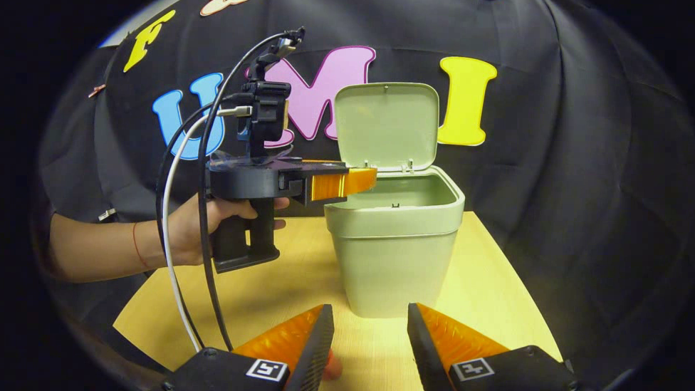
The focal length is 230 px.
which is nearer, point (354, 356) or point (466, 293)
point (354, 356)
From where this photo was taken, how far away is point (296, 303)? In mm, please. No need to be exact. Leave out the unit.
442
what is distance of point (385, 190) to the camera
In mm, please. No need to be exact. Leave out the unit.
483
